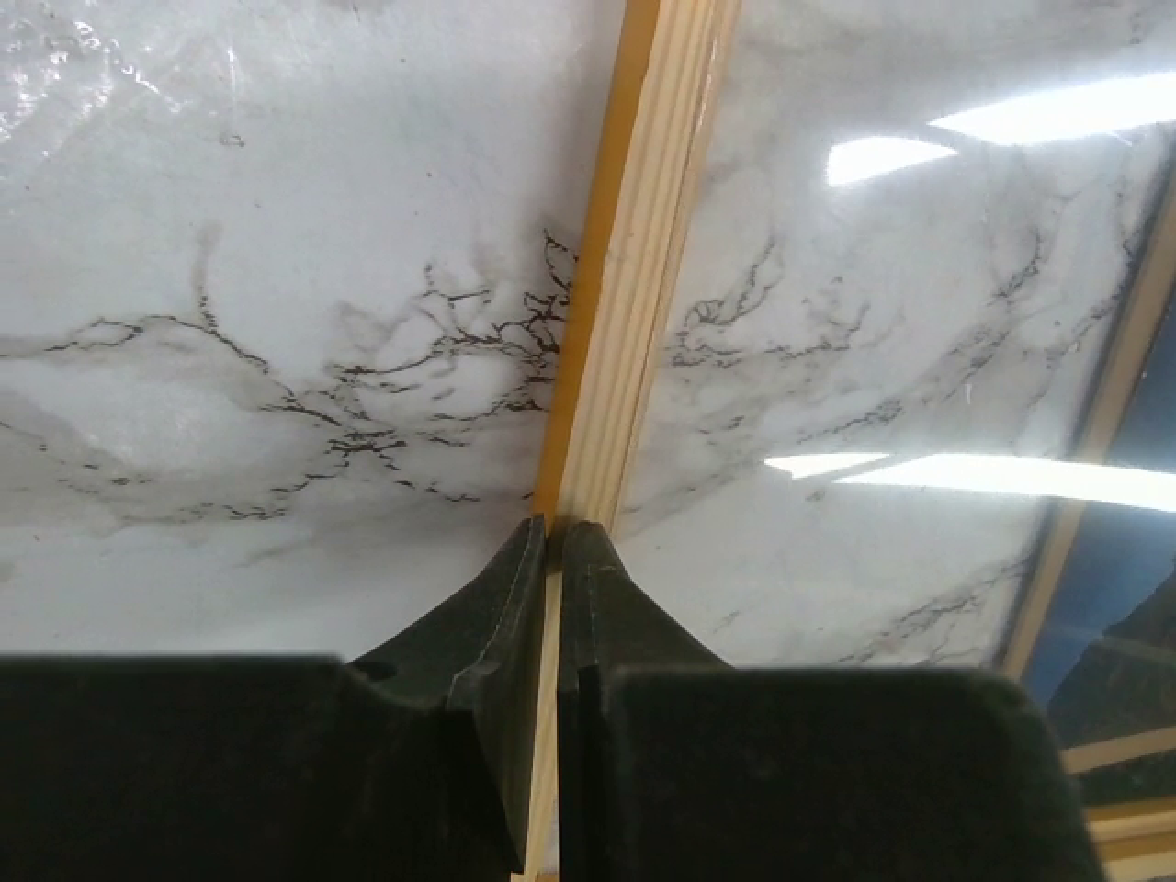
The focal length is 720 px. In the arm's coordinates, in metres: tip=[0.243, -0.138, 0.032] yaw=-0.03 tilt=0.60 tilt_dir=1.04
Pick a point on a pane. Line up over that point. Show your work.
Pane: pixel (291, 221)
Spot straight below the gripper: (541, 507)
Error right in the picture ≈ -0.045 m
Error up in the picture ≈ 0.063 m
Picture right, in the arm's axes = (cos(yaw), sin(yaw)) = (cos(-0.03), sin(-0.03)) = (1.000, -0.030)
Picture up, in the arm's axes = (-sin(yaw), cos(yaw)) = (0.030, 1.000)
Move = error right · picture right + error up · picture up = -0.045 · (1.000, -0.030) + 0.063 · (0.030, 1.000) = (-0.043, 0.064) m
Target = tip + move = (0.243, -0.138) + (-0.043, 0.064) = (0.200, -0.074) m
Length of the move = √((-0.043)² + 0.064²) = 0.077 m
Lined up before moving (within 0.02 m)? 0.077 ≥ 0.02, so no
